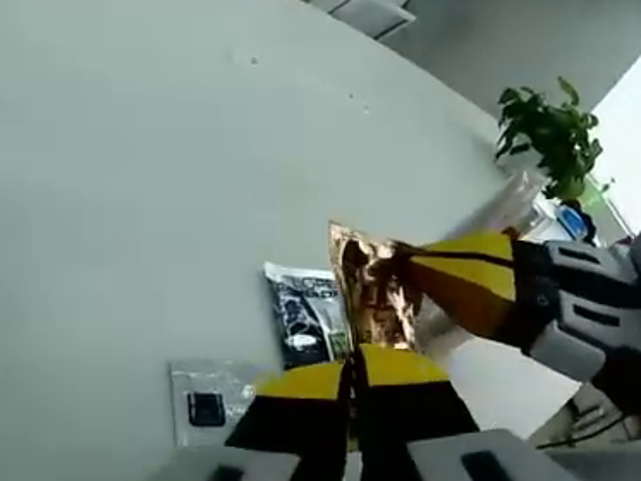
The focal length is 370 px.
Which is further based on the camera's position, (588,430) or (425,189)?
(588,430)

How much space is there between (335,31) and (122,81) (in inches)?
29.88

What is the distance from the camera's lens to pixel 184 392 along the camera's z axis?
203 millimetres

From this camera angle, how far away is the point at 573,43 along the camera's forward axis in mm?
1926

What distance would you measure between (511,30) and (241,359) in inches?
125.80

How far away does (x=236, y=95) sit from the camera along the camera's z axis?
427 millimetres

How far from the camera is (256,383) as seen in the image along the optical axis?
0.235m

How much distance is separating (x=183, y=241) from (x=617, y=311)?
0.283m

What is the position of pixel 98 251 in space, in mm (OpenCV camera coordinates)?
(-155, 13, 221)

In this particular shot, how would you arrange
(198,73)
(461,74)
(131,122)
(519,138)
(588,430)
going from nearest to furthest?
(131,122), (198,73), (519,138), (588,430), (461,74)

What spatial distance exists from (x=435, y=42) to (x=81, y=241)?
11.572 feet

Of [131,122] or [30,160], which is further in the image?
[131,122]

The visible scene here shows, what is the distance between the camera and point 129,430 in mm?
169

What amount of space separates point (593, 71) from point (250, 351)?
282.3 centimetres

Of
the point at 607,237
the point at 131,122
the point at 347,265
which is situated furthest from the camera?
the point at 607,237

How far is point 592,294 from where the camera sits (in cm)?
14.3

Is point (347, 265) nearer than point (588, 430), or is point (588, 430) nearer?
point (347, 265)

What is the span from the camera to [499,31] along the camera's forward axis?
2412 millimetres

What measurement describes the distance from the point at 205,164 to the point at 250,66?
249mm

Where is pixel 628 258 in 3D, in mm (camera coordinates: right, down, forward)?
(168, 18, 147)

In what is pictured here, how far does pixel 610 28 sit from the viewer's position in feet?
5.416

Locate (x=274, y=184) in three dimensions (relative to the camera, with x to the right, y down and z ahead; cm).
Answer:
(-4.8, -5.7, 36.9)

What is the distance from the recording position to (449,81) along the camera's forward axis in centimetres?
283.7
